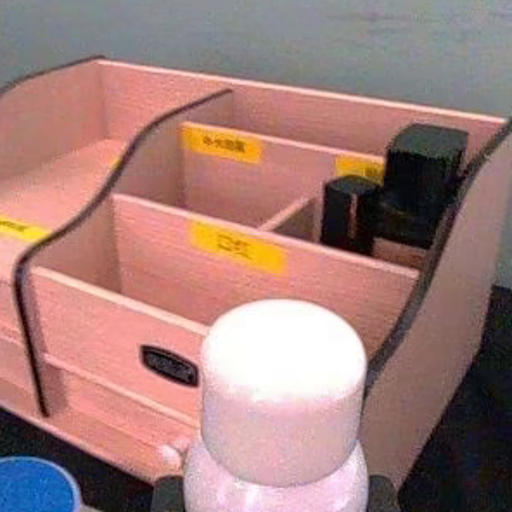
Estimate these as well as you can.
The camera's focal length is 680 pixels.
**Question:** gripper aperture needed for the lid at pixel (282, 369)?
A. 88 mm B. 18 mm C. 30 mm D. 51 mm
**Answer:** C.

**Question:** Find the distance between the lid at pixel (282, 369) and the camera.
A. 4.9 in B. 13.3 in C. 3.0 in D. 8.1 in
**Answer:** A.

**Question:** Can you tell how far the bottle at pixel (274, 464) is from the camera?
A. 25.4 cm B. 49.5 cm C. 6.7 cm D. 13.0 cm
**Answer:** D.

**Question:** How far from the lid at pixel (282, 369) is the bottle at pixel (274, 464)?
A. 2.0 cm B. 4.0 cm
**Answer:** A.

